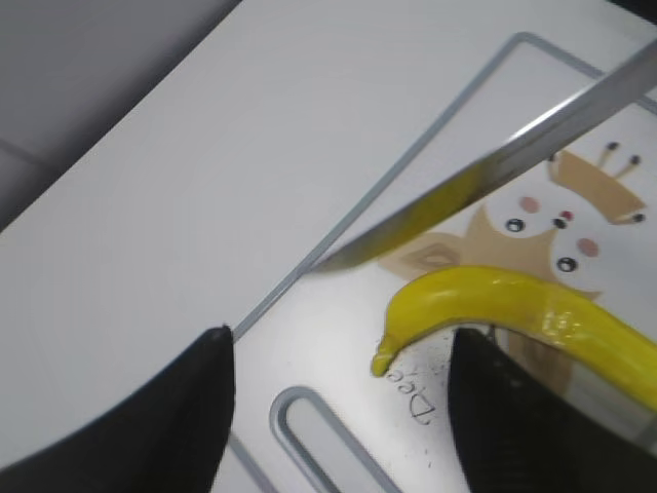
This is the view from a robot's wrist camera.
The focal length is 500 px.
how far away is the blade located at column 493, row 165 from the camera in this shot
35 centimeters.

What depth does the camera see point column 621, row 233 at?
32 centimeters.

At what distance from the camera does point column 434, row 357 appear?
33 centimeters.

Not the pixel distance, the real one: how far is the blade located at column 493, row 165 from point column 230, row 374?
28 centimeters.

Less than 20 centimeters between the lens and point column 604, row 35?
No.

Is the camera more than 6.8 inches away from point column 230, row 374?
No.

